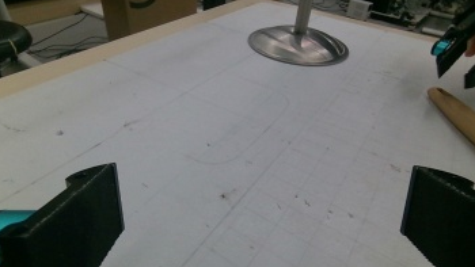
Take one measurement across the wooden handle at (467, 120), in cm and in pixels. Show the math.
True size ~ 2.2 cm
Edge pixels: (460, 130), (474, 112)
Size in the image = sqrt((474 - 460)**2 + (130 - 112)**2) = 23 px
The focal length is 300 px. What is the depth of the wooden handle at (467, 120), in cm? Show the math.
Distance = focal length * true size / size in the image = 300 * 2.2 / 23 = 28.7 cm
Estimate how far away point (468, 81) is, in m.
0.311
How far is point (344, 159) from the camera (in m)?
0.247
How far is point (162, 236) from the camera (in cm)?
17.9
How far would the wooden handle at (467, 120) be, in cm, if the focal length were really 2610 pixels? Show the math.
Distance = focal length * true size / size in the image = 2610 * 2.2 / 23 = 249.7 cm
